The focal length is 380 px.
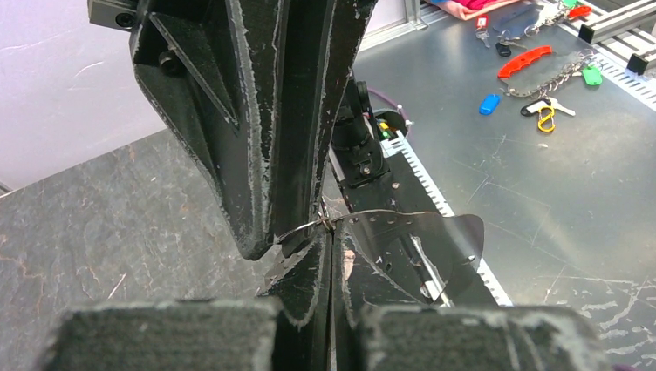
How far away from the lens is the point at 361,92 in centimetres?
54.3

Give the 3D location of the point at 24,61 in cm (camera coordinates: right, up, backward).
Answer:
(-56.2, 23.1, -70.7)

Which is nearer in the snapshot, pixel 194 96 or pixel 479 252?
pixel 194 96

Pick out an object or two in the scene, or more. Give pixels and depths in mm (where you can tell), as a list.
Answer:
- keyring [417,219]
- yellow clip [546,119]: 568 mm

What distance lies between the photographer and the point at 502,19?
0.758 metres

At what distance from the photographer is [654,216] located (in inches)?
17.30

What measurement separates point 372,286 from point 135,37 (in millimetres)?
110

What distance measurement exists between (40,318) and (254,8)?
2.330 feet

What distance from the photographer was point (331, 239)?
0.419 ft

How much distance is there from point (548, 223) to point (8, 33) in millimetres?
922

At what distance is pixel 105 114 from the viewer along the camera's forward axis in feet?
2.688

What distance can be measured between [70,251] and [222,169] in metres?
0.710

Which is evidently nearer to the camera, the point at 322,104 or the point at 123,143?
the point at 322,104

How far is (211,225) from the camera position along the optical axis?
24.54 inches

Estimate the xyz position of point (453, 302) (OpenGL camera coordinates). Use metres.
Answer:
(0.148, -0.139, -0.442)

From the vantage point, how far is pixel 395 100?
693 mm

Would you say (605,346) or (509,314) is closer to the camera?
(509,314)

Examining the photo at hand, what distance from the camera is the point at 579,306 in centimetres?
40.3
